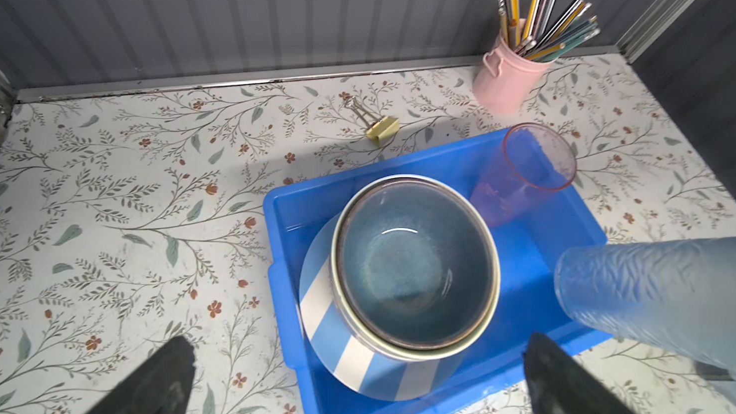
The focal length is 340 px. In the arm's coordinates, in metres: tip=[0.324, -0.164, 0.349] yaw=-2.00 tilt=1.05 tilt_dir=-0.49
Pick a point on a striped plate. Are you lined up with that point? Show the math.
Striped plate: at (383, 378)
Spot straight below the gripper: (321, 386)
Gap right in the picture ≈ 0.061 m
Gap up in the picture ≈ 0.005 m
Picture right, in the arm's axes = (cos(yaw), sin(yaw)) = (cos(-2.00), sin(-2.00)) = (-0.416, -0.909)
Picture up, in the arm's axes = (-sin(yaw), cos(yaw)) = (0.909, -0.416)
Move = gap right · picture right + gap up · picture up = 0.061 · (-0.416, -0.909) + 0.005 · (0.909, -0.416) = (-0.021, -0.058) m
Target = tip + move = (0.324, -0.164) + (-0.021, -0.058) = (0.303, -0.222) m
Distance to move = √((-0.021)² + (-0.058)²) = 0.062 m
Lined up (within 0.02 m)? 0.062 ≥ 0.02, so no
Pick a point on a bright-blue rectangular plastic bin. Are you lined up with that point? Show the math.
Bright-blue rectangular plastic bin: at (546, 234)
Spot straight below the gripper: (321, 386)
Gap right in the picture ≈ 0.294 m
Gap up in the picture ≈ 0.159 m
Picture right, in the arm's axes = (cos(yaw), sin(yaw)) = (cos(-2.00), sin(-2.00)) = (-0.416, -0.909)
Picture up, in the arm's axes = (-sin(yaw), cos(yaw)) = (0.909, -0.416)
Move = gap right · picture right + gap up · picture up = 0.294 · (-0.416, -0.909) + 0.159 · (0.909, -0.416) = (0.022, -0.333) m
Target = tip + move = (0.324, -0.164) + (0.022, -0.333) = (0.346, -0.497) m
Distance to move = √(0.022² + (-0.333)²) = 0.334 m
Lined up (within 0.02 m)? 0.334 ≥ 0.02, so no
